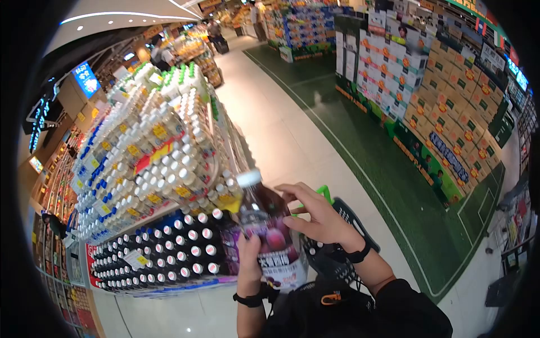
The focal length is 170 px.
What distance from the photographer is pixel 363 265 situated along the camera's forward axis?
316mm

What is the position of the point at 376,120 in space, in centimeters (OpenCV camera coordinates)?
(137.6, -71.5, 209.3)

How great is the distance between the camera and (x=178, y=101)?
97.4 centimetres

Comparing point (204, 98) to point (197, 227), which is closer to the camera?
point (197, 227)

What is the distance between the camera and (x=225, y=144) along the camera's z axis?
4.092 feet

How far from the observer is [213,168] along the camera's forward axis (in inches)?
31.82

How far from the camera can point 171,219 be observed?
100.1 cm

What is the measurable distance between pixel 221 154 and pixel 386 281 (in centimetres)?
101.9

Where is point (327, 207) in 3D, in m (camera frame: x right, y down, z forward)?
(0.083, 0.064, 0.292)

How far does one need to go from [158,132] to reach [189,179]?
0.917 ft

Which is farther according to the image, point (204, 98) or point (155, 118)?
point (204, 98)

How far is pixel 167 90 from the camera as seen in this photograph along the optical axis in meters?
0.95

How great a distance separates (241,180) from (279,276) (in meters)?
0.18

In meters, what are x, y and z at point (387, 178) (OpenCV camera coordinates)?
(1.258, 0.093, 1.725)

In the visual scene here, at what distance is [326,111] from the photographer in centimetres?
249.4

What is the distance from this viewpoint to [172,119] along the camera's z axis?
0.64 m

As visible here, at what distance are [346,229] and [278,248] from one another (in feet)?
0.43

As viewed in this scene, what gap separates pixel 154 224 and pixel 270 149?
62.53 inches

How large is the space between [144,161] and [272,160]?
58.46 inches

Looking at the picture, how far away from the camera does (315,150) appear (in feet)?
6.98
